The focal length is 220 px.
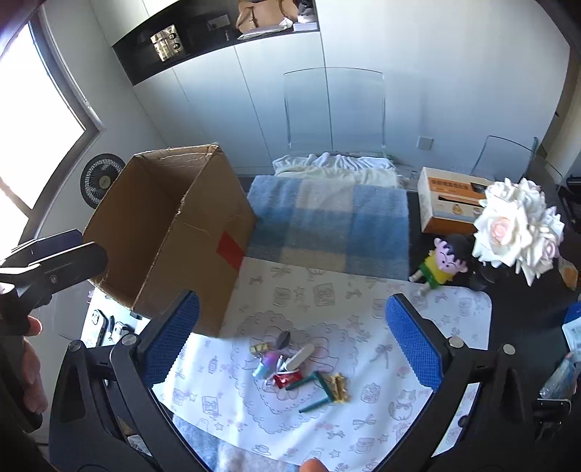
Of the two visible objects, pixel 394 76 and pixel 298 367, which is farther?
pixel 394 76

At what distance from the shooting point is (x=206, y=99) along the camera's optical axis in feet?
3.656

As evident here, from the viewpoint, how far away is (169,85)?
1020 mm

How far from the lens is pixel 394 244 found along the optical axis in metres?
0.424

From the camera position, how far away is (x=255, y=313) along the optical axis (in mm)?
403

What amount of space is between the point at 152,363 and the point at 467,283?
1.673 ft

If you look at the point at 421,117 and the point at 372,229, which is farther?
the point at 421,117

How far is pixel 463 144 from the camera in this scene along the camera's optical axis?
96.3cm

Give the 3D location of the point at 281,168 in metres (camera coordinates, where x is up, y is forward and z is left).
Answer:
(0.269, 0.963, 0.045)

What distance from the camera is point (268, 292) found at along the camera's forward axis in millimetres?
422

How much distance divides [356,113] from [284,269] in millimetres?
989

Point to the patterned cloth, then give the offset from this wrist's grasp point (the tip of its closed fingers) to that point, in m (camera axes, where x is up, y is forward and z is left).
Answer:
(453, 320), offset (-0.139, 0.194, -0.312)

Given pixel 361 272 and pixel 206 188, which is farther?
pixel 361 272

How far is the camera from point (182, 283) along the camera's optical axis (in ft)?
0.931

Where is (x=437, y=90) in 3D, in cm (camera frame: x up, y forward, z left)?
(68.4, 77.0, -72.1)

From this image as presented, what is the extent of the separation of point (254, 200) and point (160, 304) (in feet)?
1.167

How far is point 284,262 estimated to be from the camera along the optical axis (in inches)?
17.70

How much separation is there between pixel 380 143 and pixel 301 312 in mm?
881
